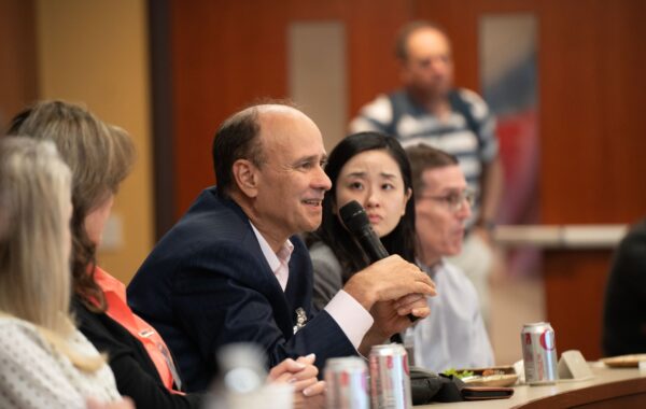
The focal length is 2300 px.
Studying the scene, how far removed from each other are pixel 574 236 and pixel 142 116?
231cm

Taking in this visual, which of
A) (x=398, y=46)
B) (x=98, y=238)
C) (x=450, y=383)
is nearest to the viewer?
(x=98, y=238)

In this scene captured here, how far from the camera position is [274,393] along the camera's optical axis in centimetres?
301

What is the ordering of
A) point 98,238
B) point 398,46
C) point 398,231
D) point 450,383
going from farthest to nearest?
point 398,46, point 398,231, point 450,383, point 98,238

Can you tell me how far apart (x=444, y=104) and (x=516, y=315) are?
167cm

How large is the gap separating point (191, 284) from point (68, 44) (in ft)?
20.6

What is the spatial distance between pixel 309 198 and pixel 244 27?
6518 millimetres

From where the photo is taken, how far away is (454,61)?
11.8m

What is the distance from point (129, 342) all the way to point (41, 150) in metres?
0.66

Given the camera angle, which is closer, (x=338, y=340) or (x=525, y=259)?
(x=338, y=340)

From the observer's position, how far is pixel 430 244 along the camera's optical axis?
6908 millimetres

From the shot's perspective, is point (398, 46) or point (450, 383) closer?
point (450, 383)

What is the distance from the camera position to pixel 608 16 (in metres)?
11.8

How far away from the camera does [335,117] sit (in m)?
11.7

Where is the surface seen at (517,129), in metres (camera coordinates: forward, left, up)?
(11.89, -1.00, 0.39)

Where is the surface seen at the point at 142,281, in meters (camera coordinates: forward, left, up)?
(4.90, 0.38, -0.16)

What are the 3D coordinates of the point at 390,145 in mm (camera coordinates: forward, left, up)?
(6286, -184, 160)

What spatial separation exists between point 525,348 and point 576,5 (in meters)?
6.64

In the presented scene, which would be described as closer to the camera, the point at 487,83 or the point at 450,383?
the point at 450,383

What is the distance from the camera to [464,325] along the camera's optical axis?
6734 mm

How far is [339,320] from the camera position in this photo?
4.75 meters

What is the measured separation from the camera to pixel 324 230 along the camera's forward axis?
242 inches

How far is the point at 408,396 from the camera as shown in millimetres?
4253
